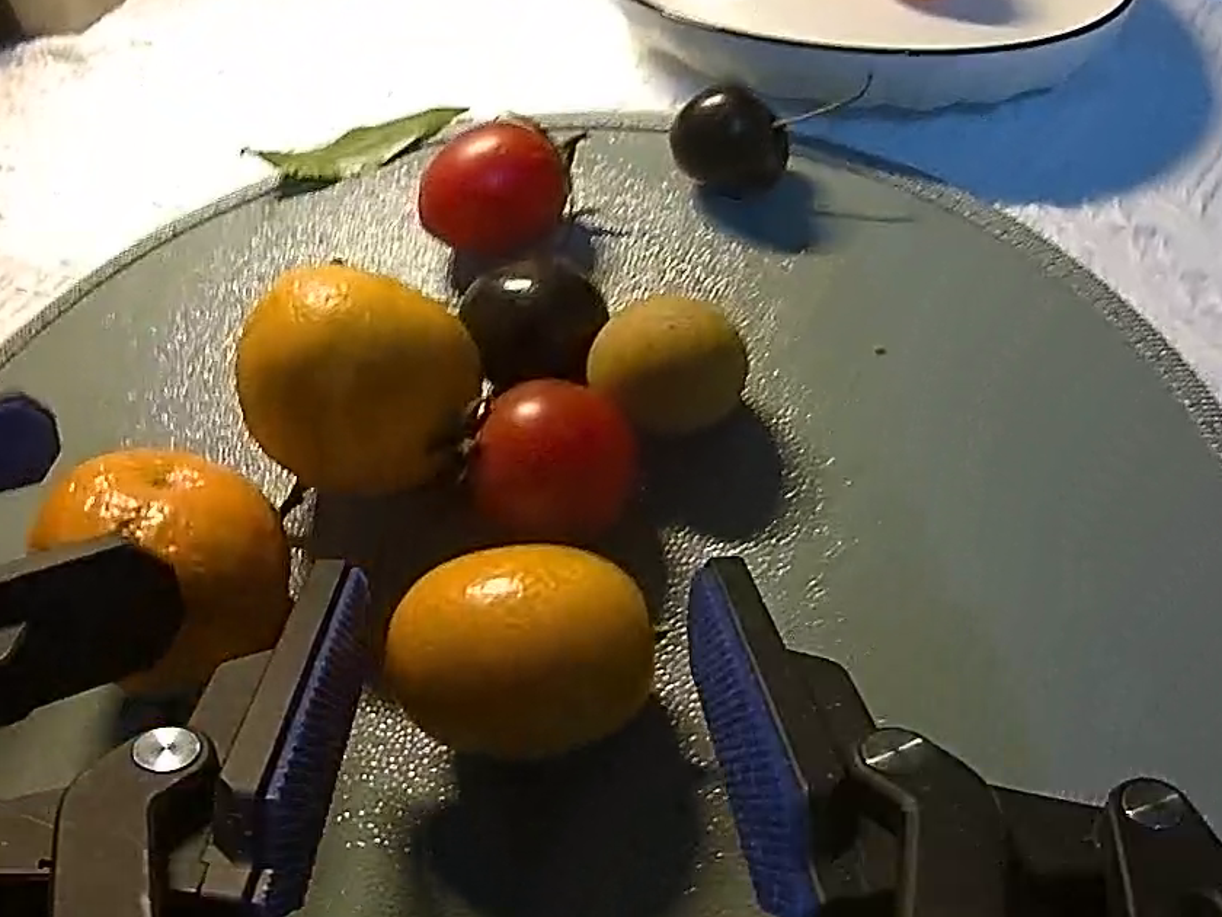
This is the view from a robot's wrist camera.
Operator: If the arm drove the camera straight at either of the dark plum or the small orange at (521, 649) at the same speed, which would leave less time to stop before impact?
Robot: the small orange
Operator: A robot must reject the incorrect claim about distance to the camera. Which does it reject: the dark plum is nearer or the small orange at (521, 649) is nearer?
Robot: the dark plum is nearer
Operator: In standard image pixel coordinates, would the check x(the dark plum) < x(the small orange at (521, 649)) pass?
Robot: no
Operator: Suppose something hits the dark plum on the side opposite the small orange at (521, 649). Does the dark plum move right or left in the image?
Robot: left
Operator: Scanning the photo from top to bottom, which of the leaf or the small orange at (521, 649) would you reach last?
Robot: the small orange
